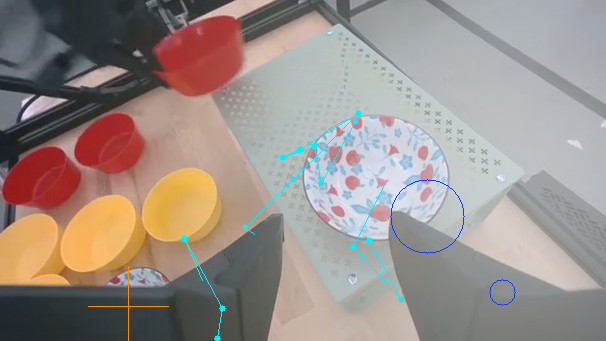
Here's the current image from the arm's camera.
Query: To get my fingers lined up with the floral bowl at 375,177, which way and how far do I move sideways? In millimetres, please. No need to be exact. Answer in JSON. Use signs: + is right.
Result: {"right_mm": 62}
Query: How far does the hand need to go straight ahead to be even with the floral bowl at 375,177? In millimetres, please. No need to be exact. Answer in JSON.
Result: {"estimate_mm": 189}
